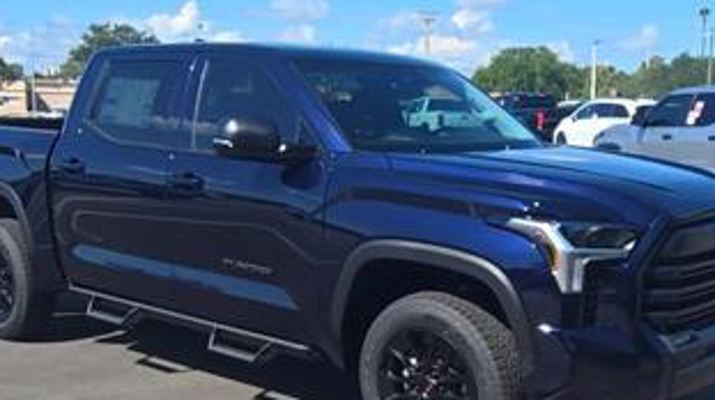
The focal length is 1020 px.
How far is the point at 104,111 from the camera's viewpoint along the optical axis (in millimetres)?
5995

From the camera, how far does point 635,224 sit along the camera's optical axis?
13.0 ft

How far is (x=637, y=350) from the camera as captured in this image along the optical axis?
3891 millimetres

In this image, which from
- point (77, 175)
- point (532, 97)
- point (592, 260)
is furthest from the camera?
point (532, 97)

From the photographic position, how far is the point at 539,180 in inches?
164

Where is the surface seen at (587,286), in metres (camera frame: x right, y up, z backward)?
(0.89, -0.33, -3.88)

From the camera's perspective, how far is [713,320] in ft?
14.4

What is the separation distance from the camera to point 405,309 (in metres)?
4.35

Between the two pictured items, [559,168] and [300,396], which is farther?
[300,396]

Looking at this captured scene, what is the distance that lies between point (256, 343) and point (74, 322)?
107 inches

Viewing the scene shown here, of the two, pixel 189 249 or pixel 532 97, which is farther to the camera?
pixel 532 97

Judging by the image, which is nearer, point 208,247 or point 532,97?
point 208,247

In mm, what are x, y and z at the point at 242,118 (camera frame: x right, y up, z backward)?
(-564, 398, -5097)

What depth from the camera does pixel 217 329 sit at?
17.2 ft

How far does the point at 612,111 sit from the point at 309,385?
2237cm

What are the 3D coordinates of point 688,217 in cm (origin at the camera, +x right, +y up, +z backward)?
(137, -7, -414)

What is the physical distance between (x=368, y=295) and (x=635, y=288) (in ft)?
4.23

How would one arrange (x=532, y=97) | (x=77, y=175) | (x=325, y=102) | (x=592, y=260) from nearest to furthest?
1. (x=592, y=260)
2. (x=325, y=102)
3. (x=77, y=175)
4. (x=532, y=97)

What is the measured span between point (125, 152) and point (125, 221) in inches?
15.0

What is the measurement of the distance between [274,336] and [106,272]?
140cm

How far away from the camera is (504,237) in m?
4.01

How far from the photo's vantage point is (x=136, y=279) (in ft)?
18.7

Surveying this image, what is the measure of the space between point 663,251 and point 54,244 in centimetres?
386
